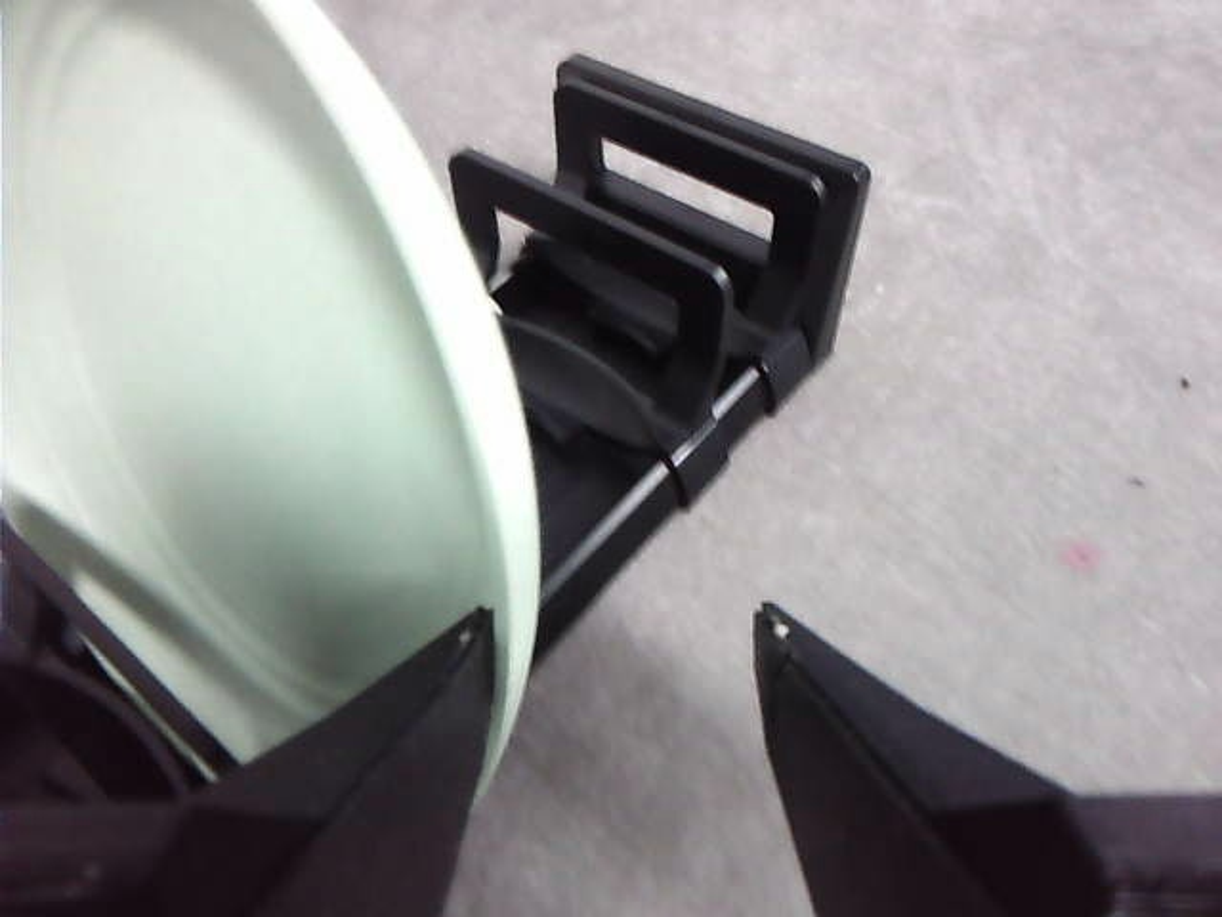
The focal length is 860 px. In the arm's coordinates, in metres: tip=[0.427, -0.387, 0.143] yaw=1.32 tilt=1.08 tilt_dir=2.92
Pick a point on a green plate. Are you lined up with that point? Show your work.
Green plate: pixel (231, 383)
Spot straight below the gripper: (657, 904)
Gap right in the image ≈ -0.079 m
Gap up in the image ≈ 0.066 m
Image right, in the arm's axes = (cos(yaw), sin(yaw)) = (cos(1.32), sin(1.32)) = (0.248, 0.969)
Image up, in the arm's axes = (-sin(yaw), cos(yaw)) = (-0.969, 0.248)
Move = gap right × image right + gap up × image up = -0.079 × (0.248, 0.969) + 0.066 × (-0.969, 0.248) = (-0.084, -0.060) m
Target = tip + move = (0.427, -0.387) + (-0.084, -0.060) = (0.343, -0.447) m
Length of the move = √((-0.084)² + (-0.060)²) = 0.103 m
Lined up (within 0.02 m)? 0.103 ≥ 0.02, so no
